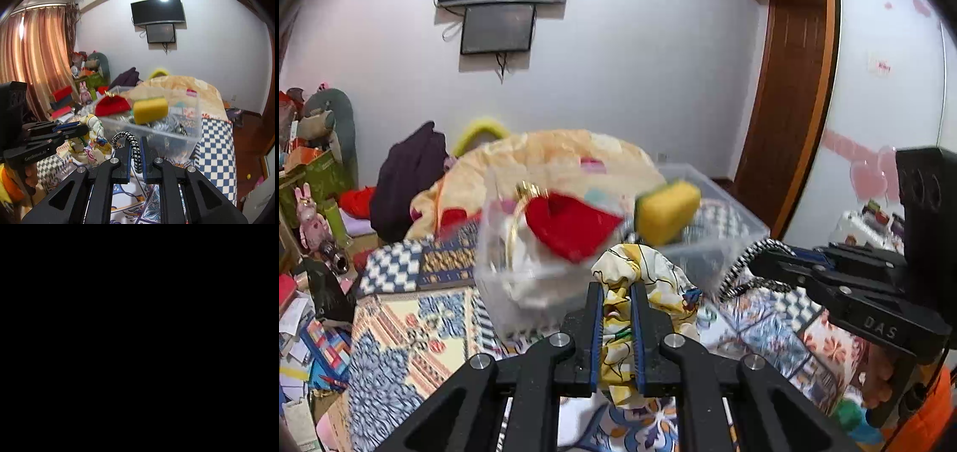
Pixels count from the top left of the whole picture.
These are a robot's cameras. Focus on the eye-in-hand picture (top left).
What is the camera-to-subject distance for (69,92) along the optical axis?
1073mm

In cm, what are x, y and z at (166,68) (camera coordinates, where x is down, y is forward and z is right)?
(-67.7, 141.9, 47.7)

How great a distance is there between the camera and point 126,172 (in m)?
0.07

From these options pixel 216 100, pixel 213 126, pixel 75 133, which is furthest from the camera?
pixel 216 100

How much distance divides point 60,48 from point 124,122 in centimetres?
206.5

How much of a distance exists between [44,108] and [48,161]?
1.60m

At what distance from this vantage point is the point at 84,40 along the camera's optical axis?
159.1cm

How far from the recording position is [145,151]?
0.303 ft

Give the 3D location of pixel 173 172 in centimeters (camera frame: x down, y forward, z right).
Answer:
(4.0, 6.3, 2.7)

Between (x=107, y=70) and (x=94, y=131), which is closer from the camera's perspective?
(x=94, y=131)

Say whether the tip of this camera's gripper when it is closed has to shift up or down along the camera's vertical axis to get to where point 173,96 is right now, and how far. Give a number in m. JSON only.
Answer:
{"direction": "up", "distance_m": 0.085}

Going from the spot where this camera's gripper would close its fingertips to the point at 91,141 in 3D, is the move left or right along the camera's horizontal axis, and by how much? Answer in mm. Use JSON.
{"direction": "left", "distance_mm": 64}

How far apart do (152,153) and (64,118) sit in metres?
0.94

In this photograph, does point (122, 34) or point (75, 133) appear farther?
point (122, 34)

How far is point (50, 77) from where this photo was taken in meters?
1.29

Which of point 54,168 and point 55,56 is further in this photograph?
point 55,56

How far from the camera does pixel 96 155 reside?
143mm

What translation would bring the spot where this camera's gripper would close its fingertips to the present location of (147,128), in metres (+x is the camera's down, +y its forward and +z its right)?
(-0.014, 0.035, 0.019)

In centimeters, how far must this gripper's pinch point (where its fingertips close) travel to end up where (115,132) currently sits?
9.3

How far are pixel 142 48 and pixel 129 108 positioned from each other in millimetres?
1519

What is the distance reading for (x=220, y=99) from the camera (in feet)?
1.92

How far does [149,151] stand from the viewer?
0.303 feet

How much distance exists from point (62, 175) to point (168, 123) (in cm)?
25.7

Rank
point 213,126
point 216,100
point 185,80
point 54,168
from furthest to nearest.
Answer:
point 185,80
point 216,100
point 213,126
point 54,168

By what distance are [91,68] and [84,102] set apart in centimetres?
88.8

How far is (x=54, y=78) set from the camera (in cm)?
136.2

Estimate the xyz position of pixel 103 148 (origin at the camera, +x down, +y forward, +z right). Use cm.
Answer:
(5.1, 14.7, -4.6)
